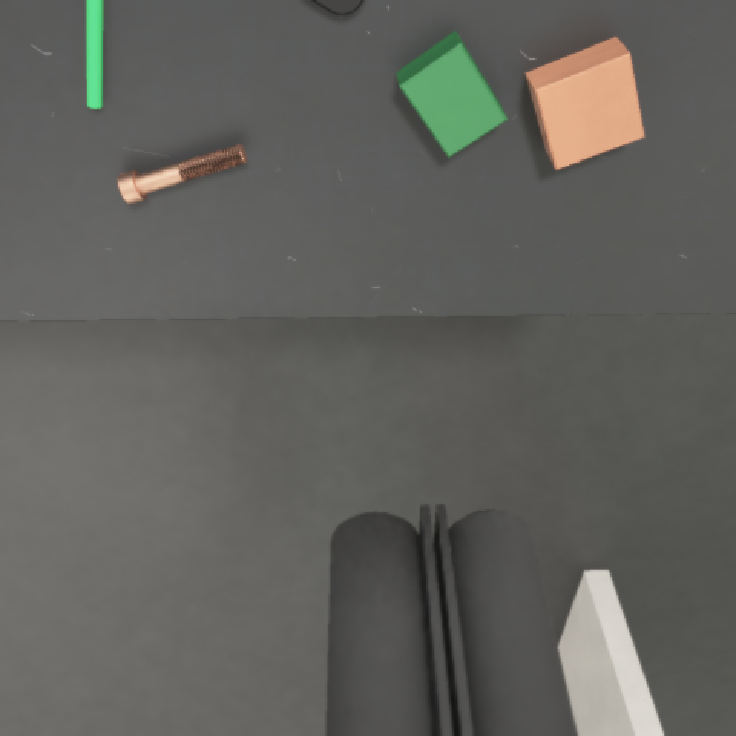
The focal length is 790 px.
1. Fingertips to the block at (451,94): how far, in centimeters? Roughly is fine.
Approximately 29 centimeters
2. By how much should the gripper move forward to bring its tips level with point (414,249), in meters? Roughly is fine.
Approximately 0.31 meters
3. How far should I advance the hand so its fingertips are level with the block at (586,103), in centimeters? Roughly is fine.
Approximately 29 centimeters
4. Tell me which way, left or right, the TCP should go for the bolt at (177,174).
Left
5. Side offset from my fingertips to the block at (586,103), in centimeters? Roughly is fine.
Right 10 centimeters
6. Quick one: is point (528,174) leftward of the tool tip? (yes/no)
No
